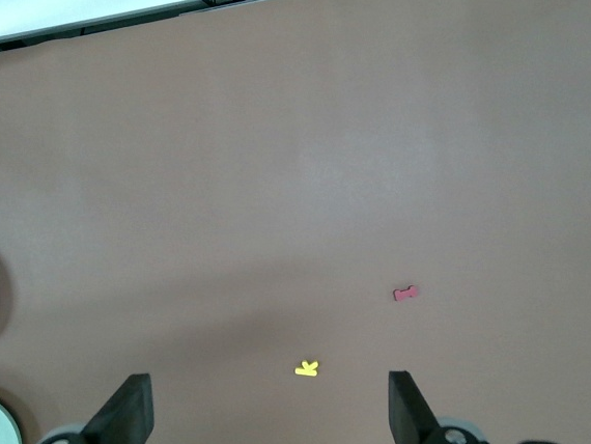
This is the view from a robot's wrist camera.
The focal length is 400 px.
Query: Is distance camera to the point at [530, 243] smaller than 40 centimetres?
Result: no
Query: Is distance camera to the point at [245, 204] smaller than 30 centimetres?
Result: no
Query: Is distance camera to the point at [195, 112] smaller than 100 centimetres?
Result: yes
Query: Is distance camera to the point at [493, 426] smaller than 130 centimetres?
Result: yes
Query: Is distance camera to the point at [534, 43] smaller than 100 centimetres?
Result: yes
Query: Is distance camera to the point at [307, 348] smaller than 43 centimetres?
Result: no
